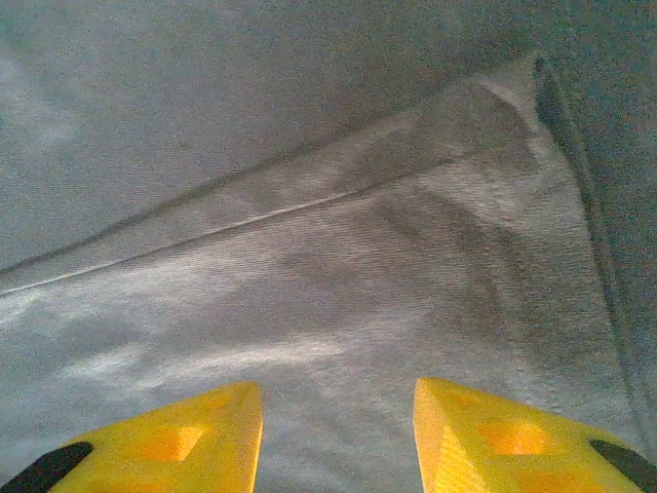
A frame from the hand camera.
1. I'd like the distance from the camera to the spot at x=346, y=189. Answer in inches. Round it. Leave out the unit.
4
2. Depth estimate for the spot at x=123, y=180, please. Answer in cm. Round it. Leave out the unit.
14
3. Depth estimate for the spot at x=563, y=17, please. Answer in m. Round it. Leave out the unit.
0.08
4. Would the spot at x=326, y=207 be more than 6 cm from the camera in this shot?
yes
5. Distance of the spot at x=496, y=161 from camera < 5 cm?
no
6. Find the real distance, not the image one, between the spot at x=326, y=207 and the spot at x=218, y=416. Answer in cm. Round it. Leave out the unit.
6
